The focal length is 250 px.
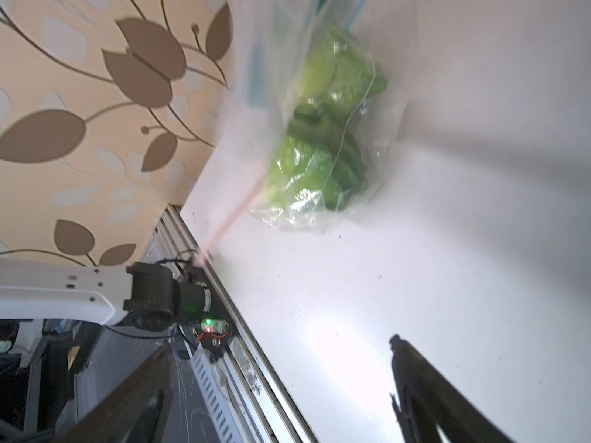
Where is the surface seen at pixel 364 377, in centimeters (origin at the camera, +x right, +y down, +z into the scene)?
(7.4, 15.9, 28.1)

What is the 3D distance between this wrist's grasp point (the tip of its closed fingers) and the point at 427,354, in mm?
220

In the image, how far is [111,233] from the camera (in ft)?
2.00

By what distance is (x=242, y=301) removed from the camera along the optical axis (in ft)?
1.36

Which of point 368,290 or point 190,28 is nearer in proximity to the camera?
point 368,290

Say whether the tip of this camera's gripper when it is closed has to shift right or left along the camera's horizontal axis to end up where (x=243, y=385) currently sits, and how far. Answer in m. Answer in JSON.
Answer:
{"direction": "left", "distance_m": 0.072}

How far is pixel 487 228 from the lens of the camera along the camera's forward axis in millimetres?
253

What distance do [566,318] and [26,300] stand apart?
520 mm

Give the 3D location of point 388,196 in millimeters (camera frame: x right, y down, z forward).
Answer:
(113, -29, 314)

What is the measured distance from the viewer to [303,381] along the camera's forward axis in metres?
0.32

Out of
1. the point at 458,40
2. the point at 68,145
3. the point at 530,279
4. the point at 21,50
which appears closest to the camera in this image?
the point at 530,279

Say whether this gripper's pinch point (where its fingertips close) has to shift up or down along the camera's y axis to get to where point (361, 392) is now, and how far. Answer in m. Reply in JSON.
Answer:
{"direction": "down", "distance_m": 0.124}

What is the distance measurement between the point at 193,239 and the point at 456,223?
48.7 cm

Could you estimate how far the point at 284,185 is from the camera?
28.7 centimetres

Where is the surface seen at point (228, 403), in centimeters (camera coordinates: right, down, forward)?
(-10.1, 25.5, 37.1)

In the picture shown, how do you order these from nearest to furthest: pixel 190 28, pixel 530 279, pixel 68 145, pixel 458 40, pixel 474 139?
pixel 530 279 → pixel 474 139 → pixel 458 40 → pixel 68 145 → pixel 190 28

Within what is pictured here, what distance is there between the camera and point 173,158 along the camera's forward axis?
2.033ft

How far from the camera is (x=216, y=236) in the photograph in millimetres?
498

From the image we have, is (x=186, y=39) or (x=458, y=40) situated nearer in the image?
(x=458, y=40)

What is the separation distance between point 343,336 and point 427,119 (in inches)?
10.44

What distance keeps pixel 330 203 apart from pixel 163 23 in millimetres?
522

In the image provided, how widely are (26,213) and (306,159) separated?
0.62 m

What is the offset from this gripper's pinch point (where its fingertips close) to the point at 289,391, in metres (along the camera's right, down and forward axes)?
(-0.002, 0.156, 0.230)

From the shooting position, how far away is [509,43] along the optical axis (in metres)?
0.28

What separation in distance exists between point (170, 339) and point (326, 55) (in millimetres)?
538

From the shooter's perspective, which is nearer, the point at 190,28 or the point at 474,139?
the point at 474,139

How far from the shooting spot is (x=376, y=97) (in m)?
0.36
